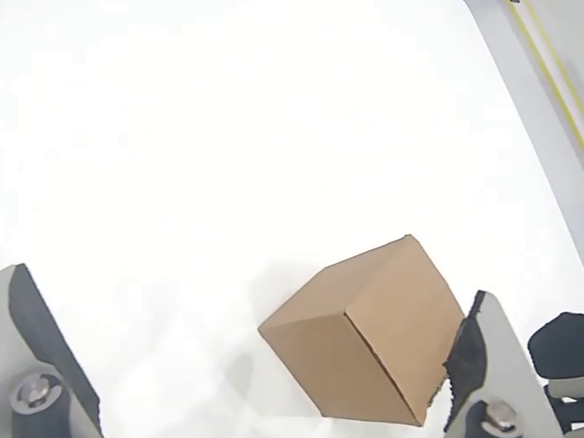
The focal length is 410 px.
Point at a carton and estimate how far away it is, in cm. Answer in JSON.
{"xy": [363, 340], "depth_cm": 20.7}
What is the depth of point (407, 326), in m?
0.225
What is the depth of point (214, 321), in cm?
25.2
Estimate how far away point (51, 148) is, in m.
0.221
